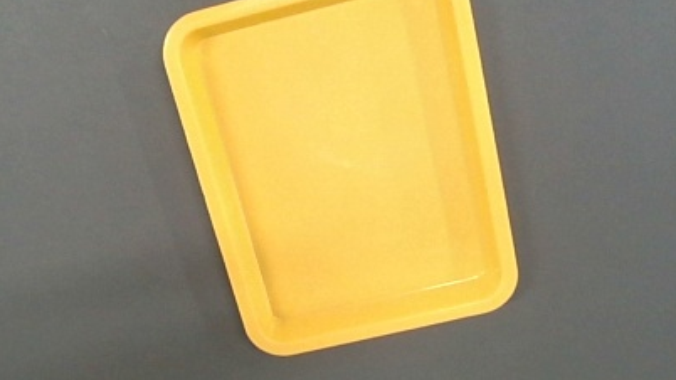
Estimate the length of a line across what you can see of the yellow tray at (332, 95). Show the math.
True size ≈ 26.4 cm
Opposite edges: (204, 189), (489, 124)
Size in the image = √((489 − 204)² + (189 − 124)²) = 292 px
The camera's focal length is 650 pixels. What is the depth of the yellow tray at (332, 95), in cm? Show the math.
Distance = focal length × true size ÷ size in the image = 650 × 26.4 ÷ 292 = 58.8 cm
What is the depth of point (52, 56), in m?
0.600
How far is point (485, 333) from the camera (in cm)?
65.9
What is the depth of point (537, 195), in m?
0.619
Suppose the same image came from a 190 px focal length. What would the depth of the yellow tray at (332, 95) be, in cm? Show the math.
Distance = focal length × true size ÷ size in the image = 190 × 26.4 ÷ 292 = 17.2 cm
